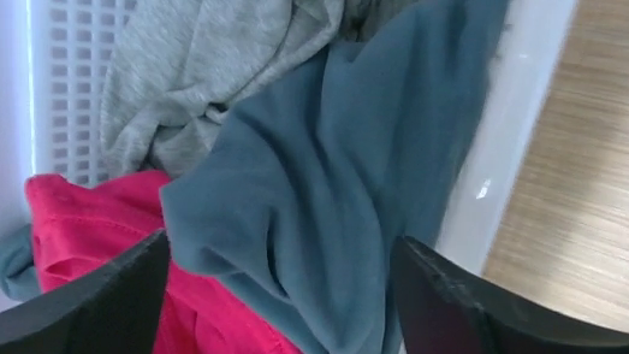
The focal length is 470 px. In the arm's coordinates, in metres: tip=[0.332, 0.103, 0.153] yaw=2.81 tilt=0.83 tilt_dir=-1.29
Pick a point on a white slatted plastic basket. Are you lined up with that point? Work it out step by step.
White slatted plastic basket: at (65, 27)
Spot straight below the gripper: (348, 207)
Error right in the image ≈ -0.185 m
Error up in the image ≈ 0.078 m
Image right, in the arm's axes = (cos(yaw), sin(yaw)) = (cos(2.81), sin(2.81)) = (-0.946, 0.326)
Image up, in the arm's axes = (-sin(yaw), cos(yaw)) = (-0.326, -0.946)
Move = error right × image right + error up × image up = -0.185 × (-0.946, 0.326) + 0.078 × (-0.326, -0.946) = (0.150, -0.134) m
Goal = tip + move = (0.332, 0.103) + (0.150, -0.134) = (0.482, -0.031) m
Distance to move = √(0.150² + (-0.134)²) = 0.201 m
Lined up (within 0.02 m)? 0.201 ≥ 0.02, so no
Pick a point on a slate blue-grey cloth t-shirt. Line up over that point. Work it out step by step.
Slate blue-grey cloth t-shirt: at (330, 171)
Spot straight below the gripper: (348, 207)
Error right in the image ≈ -0.009 m
Error up in the image ≈ 0.013 m
Image right, in the arm's axes = (cos(yaw), sin(yaw)) = (cos(2.81), sin(2.81)) = (-0.946, 0.326)
Image up, in the arm's axes = (-sin(yaw), cos(yaw)) = (-0.326, -0.946)
Move = error right × image right + error up × image up = -0.009 × (-0.946, 0.326) + 0.013 × (-0.326, -0.946) = (0.004, -0.015) m
Goal = tip + move = (0.332, 0.103) + (0.004, -0.015) = (0.336, 0.088) m
Distance to move = √(0.004² + (-0.015)²) = 0.016 m
Lined up before the move (within 0.02 m)? 0.016 < 0.02, so yes
